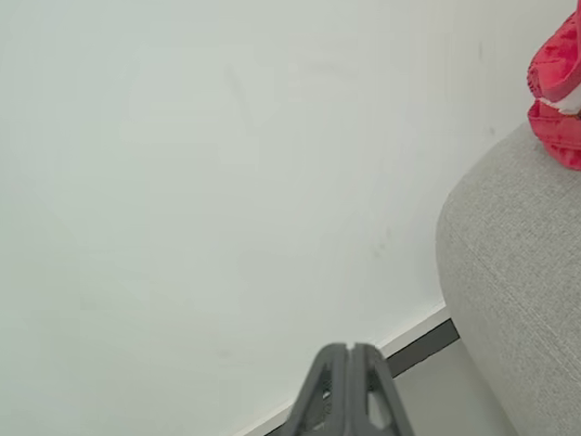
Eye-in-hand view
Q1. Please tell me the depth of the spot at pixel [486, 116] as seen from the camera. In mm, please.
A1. It's 688 millimeters away.

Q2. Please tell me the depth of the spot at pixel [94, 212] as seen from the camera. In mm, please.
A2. It's 707 millimeters away.

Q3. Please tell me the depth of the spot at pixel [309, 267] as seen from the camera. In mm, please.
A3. It's 745 millimeters away.

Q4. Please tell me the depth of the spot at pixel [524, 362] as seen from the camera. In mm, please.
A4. It's 285 millimeters away.

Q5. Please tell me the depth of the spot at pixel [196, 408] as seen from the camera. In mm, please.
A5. It's 814 millimeters away.

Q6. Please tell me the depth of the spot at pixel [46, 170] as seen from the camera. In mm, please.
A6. It's 688 millimeters away.

